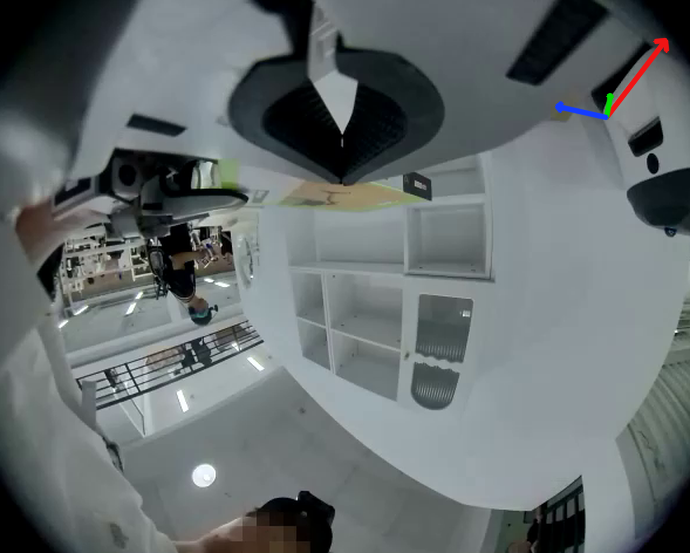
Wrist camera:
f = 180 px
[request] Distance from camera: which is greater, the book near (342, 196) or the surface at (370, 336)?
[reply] It's the surface at (370, 336).
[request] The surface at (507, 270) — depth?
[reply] 41.4cm, roughly.
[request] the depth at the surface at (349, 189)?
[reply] Looks like 18.1cm.
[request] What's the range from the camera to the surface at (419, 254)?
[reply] Somewhere near 74.7cm.
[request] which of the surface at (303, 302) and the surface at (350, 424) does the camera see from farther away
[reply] the surface at (350, 424)
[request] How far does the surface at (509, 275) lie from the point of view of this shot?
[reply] I'd say 41.4cm.
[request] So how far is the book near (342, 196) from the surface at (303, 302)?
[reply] I get 99.3cm.
